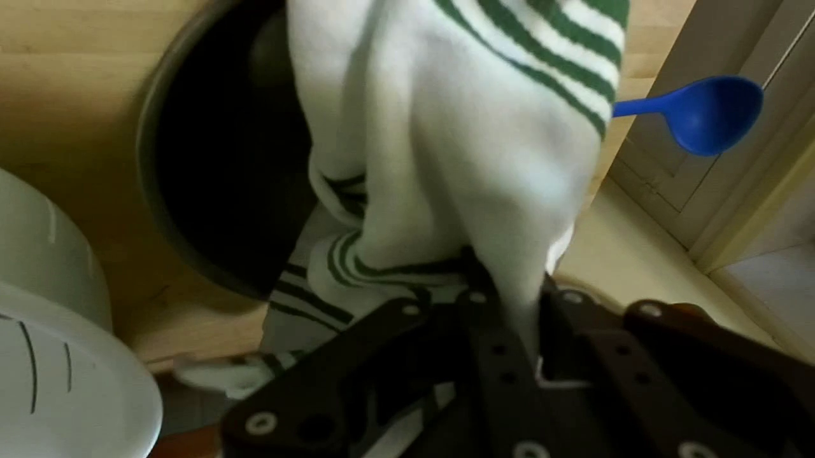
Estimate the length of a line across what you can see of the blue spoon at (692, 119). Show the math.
Real span: about 7.2 cm
Edges: (683, 87), (702, 155)
Span in the image = sqrt((702 - 683)^2 + (155 - 87)^2) = 71 px
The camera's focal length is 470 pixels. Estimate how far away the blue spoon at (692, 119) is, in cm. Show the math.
Distance = focal length * real span / span in the image = 470 * 7.2 / 71 = 47.7 cm
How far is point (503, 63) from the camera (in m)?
0.124
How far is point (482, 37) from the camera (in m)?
0.125
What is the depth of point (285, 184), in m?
0.329
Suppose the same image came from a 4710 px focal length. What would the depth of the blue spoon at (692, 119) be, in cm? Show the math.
Distance = focal length * real span / span in the image = 4710 * 7.2 / 71 = 477.6 cm
